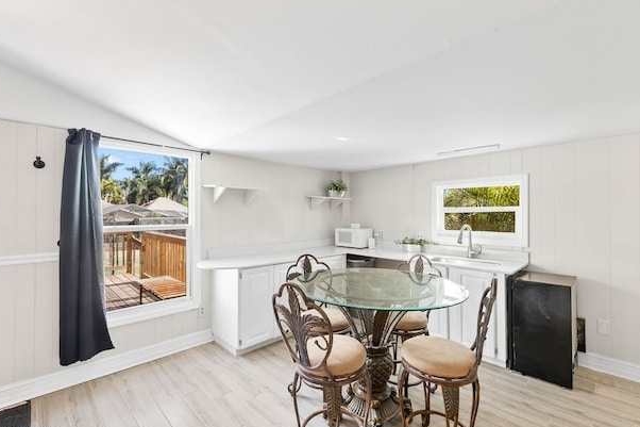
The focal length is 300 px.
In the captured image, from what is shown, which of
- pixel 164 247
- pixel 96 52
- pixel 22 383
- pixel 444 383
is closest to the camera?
pixel 444 383

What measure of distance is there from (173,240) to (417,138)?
2615 millimetres

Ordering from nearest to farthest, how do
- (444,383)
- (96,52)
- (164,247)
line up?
(444,383), (96,52), (164,247)

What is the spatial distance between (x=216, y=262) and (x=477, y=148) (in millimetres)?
2924

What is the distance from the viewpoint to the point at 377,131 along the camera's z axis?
2.51 metres

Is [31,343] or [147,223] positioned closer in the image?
[31,343]

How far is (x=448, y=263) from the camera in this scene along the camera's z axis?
3.01 metres

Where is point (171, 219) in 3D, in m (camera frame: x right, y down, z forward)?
(-1.53, 0.07, 3.12)

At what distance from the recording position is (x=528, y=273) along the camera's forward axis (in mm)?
2886

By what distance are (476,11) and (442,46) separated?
206 millimetres

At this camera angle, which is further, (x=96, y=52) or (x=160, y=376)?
(x=160, y=376)

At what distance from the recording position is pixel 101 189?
106 inches

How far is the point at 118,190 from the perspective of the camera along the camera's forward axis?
110 inches

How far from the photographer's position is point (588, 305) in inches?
107

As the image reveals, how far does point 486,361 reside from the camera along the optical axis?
279 cm

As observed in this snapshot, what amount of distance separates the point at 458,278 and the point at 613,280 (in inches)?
49.6

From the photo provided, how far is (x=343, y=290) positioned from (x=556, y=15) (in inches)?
69.3

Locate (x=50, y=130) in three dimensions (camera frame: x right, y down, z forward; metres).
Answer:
(-2.11, -0.65, 2.41)

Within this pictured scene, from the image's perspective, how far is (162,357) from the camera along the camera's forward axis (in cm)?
291

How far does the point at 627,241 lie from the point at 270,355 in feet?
11.0

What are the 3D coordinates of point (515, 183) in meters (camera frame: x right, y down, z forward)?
(2.07, -0.31, 3.17)

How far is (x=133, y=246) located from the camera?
288 cm
